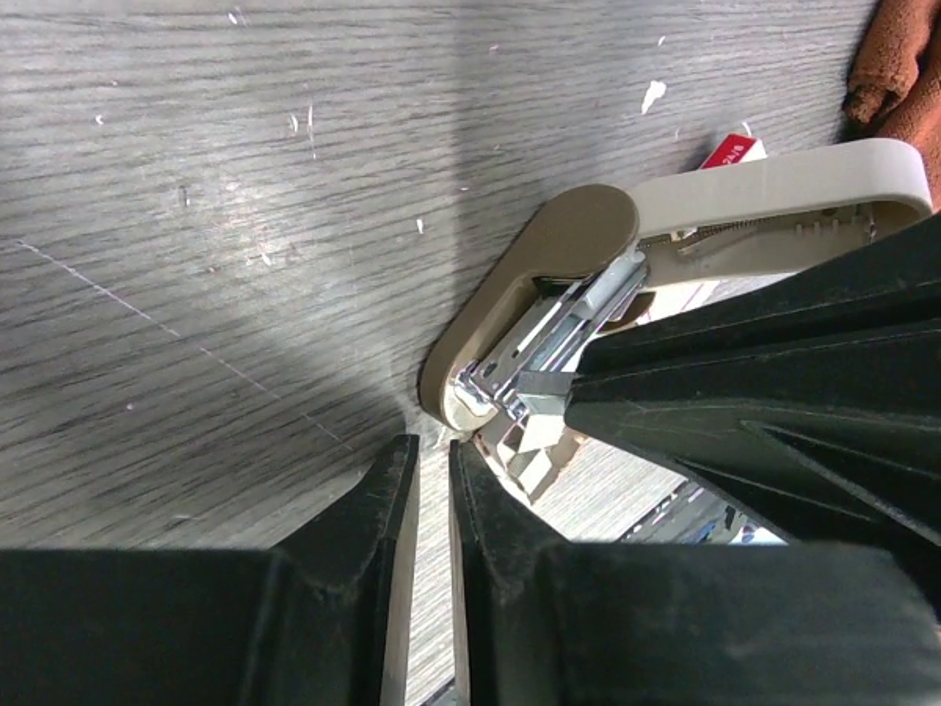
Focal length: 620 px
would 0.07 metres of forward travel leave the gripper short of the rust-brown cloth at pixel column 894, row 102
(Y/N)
Y.

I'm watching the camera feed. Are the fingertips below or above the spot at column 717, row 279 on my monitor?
Below.

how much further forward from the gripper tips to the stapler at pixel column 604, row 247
~2.6 centimetres.

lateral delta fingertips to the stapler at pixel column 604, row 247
3.8 centimetres right.

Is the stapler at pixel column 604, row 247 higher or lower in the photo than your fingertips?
Higher.

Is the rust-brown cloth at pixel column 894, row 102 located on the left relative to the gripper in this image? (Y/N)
N.

